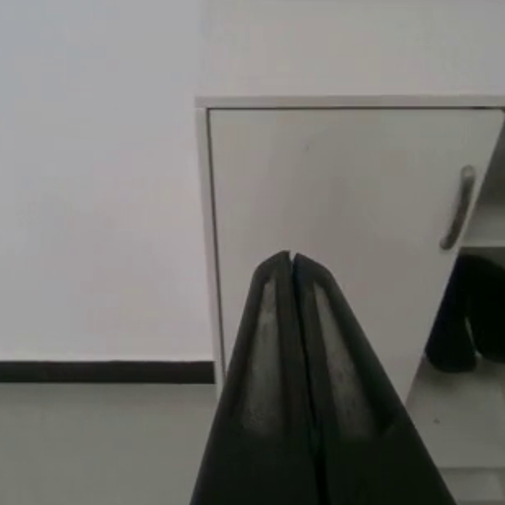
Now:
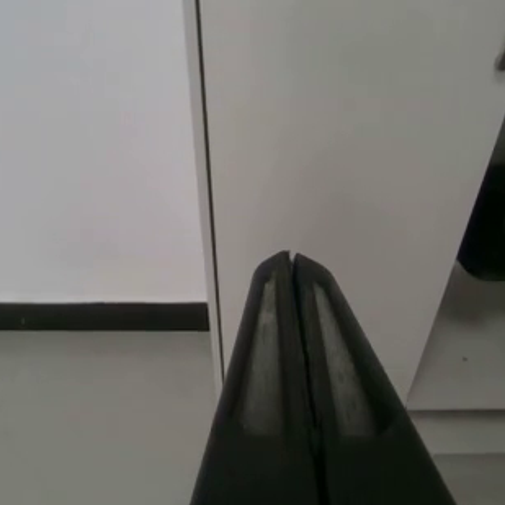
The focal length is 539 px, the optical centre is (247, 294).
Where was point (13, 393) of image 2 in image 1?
[43, 442]
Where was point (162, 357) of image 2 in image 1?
[173, 408]
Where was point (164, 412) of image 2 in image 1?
[175, 461]
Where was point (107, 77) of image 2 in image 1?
[129, 191]
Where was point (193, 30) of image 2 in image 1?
[209, 229]
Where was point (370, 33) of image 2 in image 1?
[343, 228]
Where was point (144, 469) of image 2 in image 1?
out of view
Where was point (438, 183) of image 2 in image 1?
[401, 317]
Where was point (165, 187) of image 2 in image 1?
[177, 272]
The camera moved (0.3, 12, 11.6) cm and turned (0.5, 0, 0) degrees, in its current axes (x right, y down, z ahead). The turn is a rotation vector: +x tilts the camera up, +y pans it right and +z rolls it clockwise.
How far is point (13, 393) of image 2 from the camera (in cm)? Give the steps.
In image 1: (43, 442)
Lens distortion: small
With the camera's turn undone = (43, 442) rotated by (-0.5, 0, 0) degrees = (43, 447)
Parallax in y = 447 - 393 = 54 px
Pixels from centre = 447 - 294 = 153 px
Depth = (focal length · move down - pixels from centre · move ahead) / parallax = (539 · 12 - 153 · 11.6) / 54 = (6468 - 1774.8) / 54 = 4693.2 / 54 = 86.9 cm
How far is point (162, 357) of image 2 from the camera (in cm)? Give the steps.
In image 1: (173, 408)
Lens distortion: small
With the camera's turn undone = (173, 408) rotated by (-0.5, 0, 0) degrees = (173, 413)
Parallax in y = 413 - 357 = 56 px
Pixels from centre = 413 - 294 = 119 px
Depth = (focal length · move down - pixels from centre · move ahead) / parallax = (539 · 12 - 119 · 11.6) / 56 = (6468 - 1380.4) / 56 = 5087.6 / 56 = 90.9 cm
